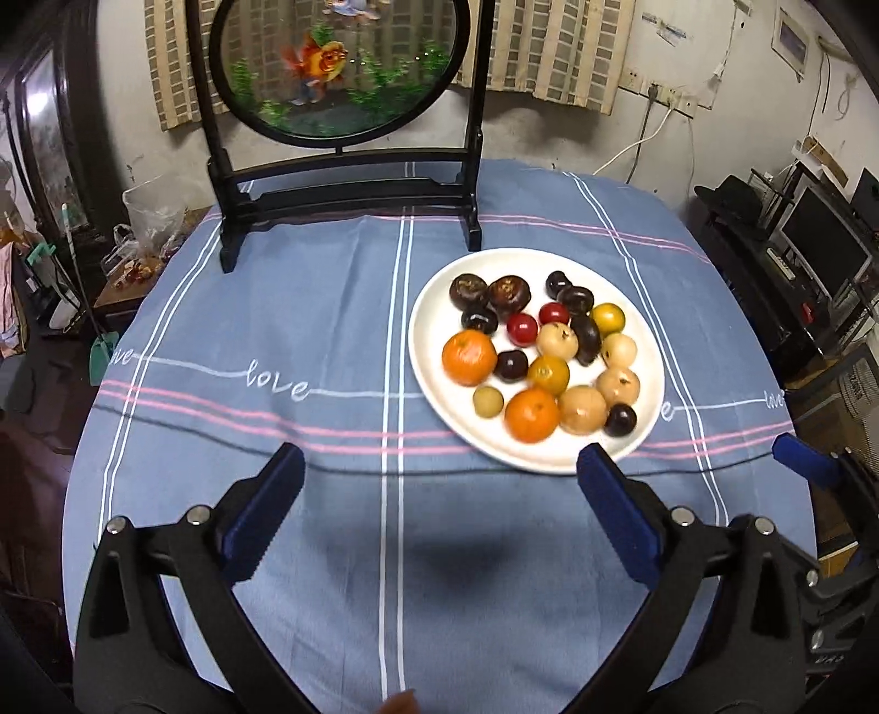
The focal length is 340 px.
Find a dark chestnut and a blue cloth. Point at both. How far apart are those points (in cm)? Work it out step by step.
Dark chestnut: at (468, 291), depth: about 33.3 cm
Blue cloth: at (474, 584), depth: about 20.6 cm
Difference across the image: about 23.3 cm
Depth difference = 33.3 - 20.6 = 12.7 cm
Total distance = sqrt(difference across the image^2 + depth difference^2) = sqrt(23.3^2 + 12.7^2) = 26.5 cm
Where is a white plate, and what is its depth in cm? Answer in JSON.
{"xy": [434, 321], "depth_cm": 32.7}
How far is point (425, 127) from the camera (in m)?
0.899
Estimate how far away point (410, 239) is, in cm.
42.9
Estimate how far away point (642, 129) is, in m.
0.816
